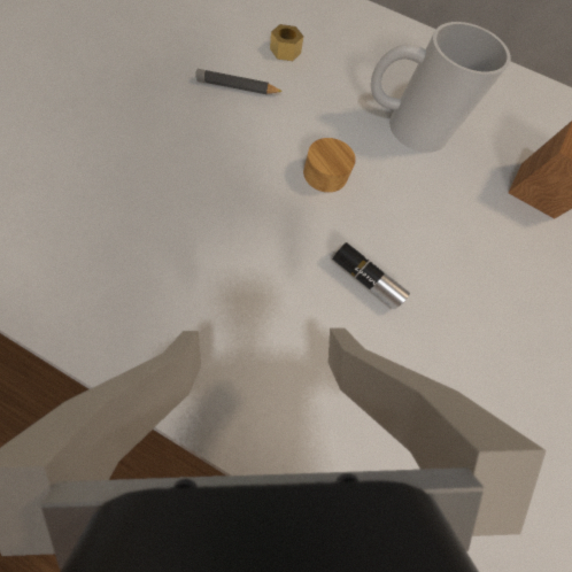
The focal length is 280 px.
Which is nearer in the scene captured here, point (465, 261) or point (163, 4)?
point (465, 261)

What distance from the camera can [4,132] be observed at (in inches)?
9.94

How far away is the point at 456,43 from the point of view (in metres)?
0.279

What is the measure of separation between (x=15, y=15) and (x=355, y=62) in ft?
1.261

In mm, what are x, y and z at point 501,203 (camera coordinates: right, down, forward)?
(213, -81, 299)

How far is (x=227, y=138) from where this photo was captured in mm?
284

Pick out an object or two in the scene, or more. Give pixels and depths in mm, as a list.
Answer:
- pencil (236, 82): 304 mm
- block (558, 172): 270 mm
- battery (371, 276): 228 mm
- mug (441, 83): 256 mm
- nut (285, 46): 327 mm
- cylinder (329, 164): 259 mm

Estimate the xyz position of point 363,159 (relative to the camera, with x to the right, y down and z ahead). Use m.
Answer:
(0.077, -0.128, 0.297)

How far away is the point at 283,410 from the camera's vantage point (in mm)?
197

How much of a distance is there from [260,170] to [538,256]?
0.897 ft

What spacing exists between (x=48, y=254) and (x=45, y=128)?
136mm

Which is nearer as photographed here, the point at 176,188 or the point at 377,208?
the point at 176,188

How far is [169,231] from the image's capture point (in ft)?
0.779

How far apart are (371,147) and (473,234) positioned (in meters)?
0.132

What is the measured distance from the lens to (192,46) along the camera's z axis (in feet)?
1.078

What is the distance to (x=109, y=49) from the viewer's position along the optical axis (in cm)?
31.0

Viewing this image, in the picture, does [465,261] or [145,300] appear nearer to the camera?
[145,300]

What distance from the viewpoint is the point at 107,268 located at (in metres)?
0.218
